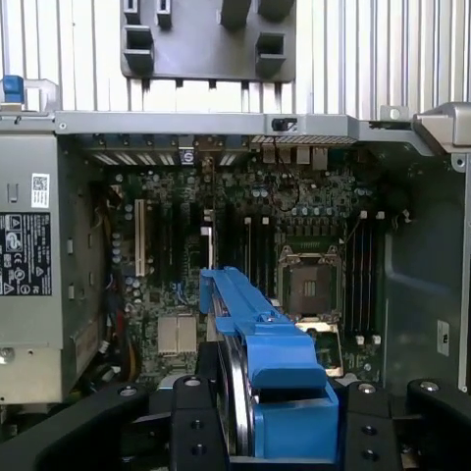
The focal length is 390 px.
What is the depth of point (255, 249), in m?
0.45
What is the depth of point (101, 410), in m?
0.10
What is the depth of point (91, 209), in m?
0.40
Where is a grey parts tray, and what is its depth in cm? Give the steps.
Position in the image: (206, 39)
Opposite edges: (121, 41), (294, 41)
Size in pixels = 294 − 121 = 173 px
Real size ≈ 20.2 cm
Distance from the camera = focal length × real size / size in pixels = 390 × 20.2 / 173 = 45.5 cm
